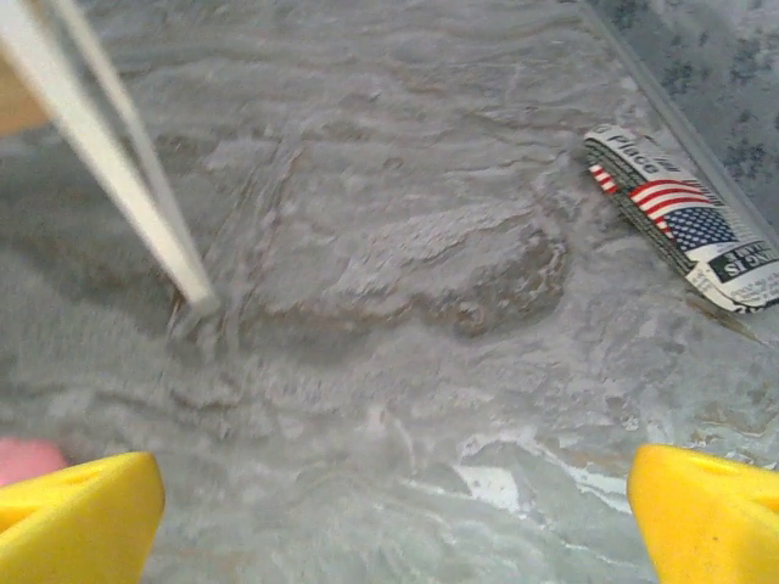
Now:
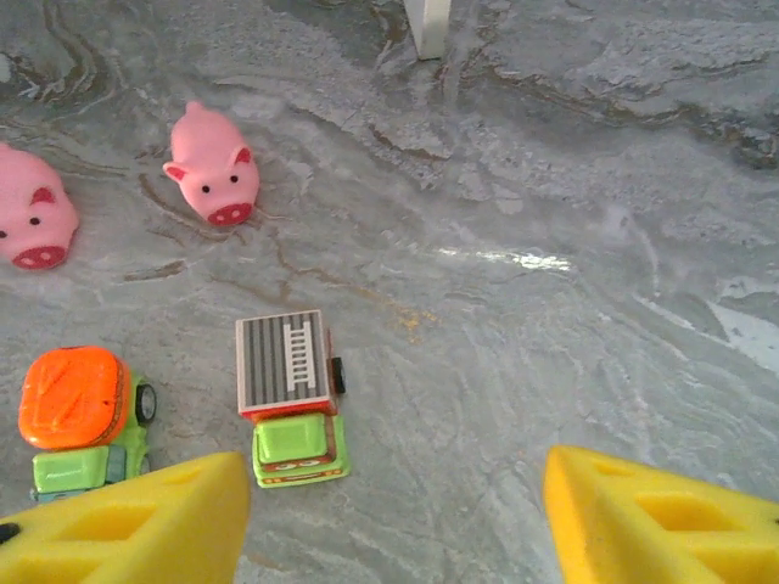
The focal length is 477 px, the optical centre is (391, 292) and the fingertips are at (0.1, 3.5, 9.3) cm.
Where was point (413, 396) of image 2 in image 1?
out of view
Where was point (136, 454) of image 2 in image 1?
out of view
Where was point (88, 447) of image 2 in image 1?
out of view
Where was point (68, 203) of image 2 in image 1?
out of view
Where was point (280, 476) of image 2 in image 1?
out of view
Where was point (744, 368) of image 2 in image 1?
[485, 513]
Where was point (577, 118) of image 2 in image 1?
[335, 334]
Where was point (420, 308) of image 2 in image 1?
[234, 551]
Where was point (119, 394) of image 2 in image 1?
out of view
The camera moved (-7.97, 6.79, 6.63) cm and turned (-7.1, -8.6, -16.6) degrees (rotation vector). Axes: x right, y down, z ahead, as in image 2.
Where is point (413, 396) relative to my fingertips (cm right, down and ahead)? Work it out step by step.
Same point in image 1: out of view, so can't triangulate
Estimated depth ≈ 17.2 cm
Right of the camera = (x - centre x) · depth / focal length = (413 - 391) · 17.2 / 477 = 0.8 cm
Down from the camera = (y - centre y) · depth / focal length = (396 - 292) · 17.2 / 477 = 3.8 cm
From the fingertips = (right, down, depth) - fingertips = (0.8, 3.8, 17.2) - (0.1, 3.5, 9.3) = (0.7, 0.3, 7.9) cm
Is that point where the fingertips would close? no
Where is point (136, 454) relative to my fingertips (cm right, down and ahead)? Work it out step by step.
Same point in image 1: out of view, so can't triangulate
Estimated depth ≈ 15.2 cm
Right of the camera = (x - centre x) · depth / focal length = (136 - 391) · 15.2 / 477 = -8.1 cm
Down from the camera = (y - centre y) · depth / focal length = (454 - 292) · 15.2 / 477 = 5.2 cm
From the fingertips = (right, down, depth) - fingertips = (-8.1, 5.2, 15.2) - (0.1, 3.5, 9.3) = (-8.2, 1.7, 5.9) cm
Is that point where the fingertips would close? no
